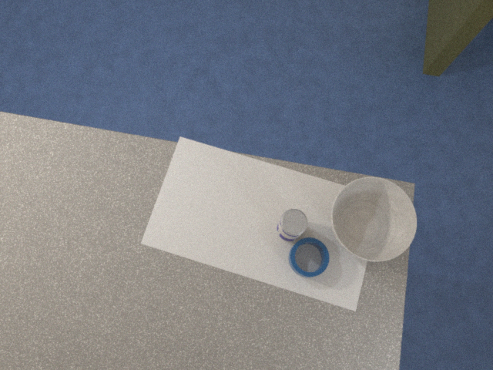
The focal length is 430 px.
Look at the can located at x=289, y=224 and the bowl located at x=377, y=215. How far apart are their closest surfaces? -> about 2 in
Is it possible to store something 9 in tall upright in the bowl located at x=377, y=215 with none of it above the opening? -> nope
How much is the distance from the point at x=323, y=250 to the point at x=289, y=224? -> about 5 in
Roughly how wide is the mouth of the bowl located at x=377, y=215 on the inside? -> about 8 in
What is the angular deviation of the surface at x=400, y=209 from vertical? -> about 24 deg
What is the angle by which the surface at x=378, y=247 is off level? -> about 49 deg
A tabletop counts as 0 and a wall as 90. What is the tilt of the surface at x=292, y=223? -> about 0 deg
